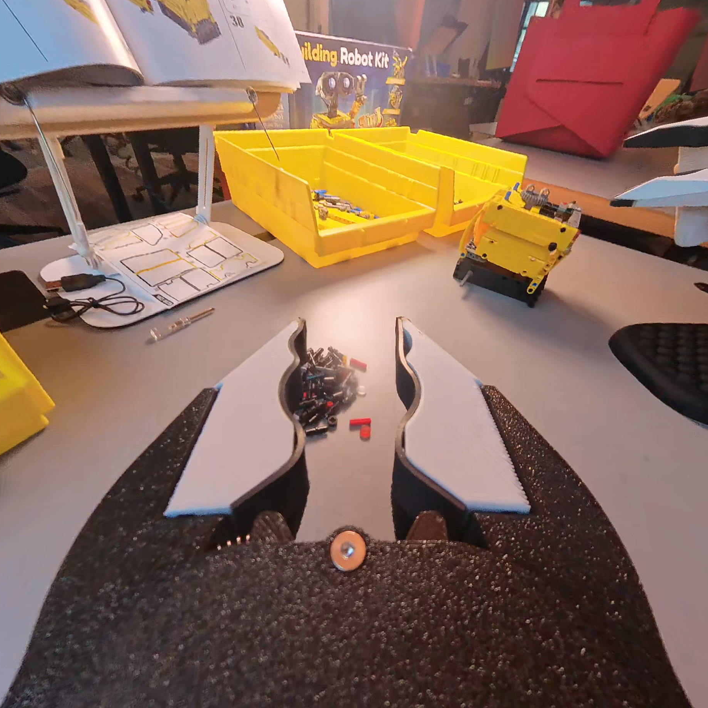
Input: How far away does point (533, 114) sit from the point where this was shot? Roughly is fine.
Output: 81 cm
Input: How far away does point (146, 148) sit from the point where this was shot? Roughly is fine.
Output: 157 cm
Input: How far away does point (22, 302) sit from the point where this was shot? Roughly is fine.
Output: 30 cm
Input: How far away does point (181, 232) sit from the point where this was shot? Roughly is fine.
Output: 39 cm
Input: How far away does point (344, 283) sit from the point where this was shot? Roughly is fine.
Output: 38 cm
Input: How far away does point (467, 522) sit from the point where this was shot? Roughly is fine.
Output: 6 cm
